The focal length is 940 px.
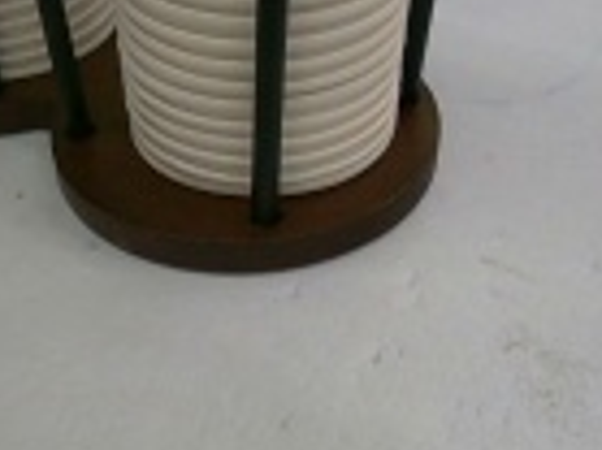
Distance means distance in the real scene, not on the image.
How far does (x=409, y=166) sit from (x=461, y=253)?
0.026 m

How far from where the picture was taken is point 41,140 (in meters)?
0.273

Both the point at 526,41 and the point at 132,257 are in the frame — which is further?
the point at 526,41

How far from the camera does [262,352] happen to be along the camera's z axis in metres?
0.210

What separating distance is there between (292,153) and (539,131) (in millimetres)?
86

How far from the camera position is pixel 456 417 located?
0.645 feet

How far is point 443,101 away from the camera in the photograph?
0.948 feet

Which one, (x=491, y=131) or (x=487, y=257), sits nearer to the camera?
(x=487, y=257)

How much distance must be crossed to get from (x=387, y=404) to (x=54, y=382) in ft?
0.239

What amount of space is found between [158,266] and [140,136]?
0.116 ft

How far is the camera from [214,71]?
21.2cm

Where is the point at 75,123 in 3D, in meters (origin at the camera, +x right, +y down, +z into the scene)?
(-0.061, -0.027, 0.251)

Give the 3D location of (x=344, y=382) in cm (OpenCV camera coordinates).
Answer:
(0.9, 3.4, 20.4)

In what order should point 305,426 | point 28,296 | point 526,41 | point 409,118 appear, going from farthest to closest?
1. point 526,41
2. point 409,118
3. point 28,296
4. point 305,426

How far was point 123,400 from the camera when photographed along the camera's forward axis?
0.654 feet

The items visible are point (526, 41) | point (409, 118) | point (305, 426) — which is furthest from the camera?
point (526, 41)

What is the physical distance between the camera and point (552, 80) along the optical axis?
29.8 cm

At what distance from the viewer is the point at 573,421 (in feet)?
0.645

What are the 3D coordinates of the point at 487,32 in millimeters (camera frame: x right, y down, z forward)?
(60, -62, 321)

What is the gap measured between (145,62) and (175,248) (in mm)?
45

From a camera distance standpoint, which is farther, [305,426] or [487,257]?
[487,257]

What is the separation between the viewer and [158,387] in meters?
0.202

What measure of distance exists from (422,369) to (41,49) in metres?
0.151
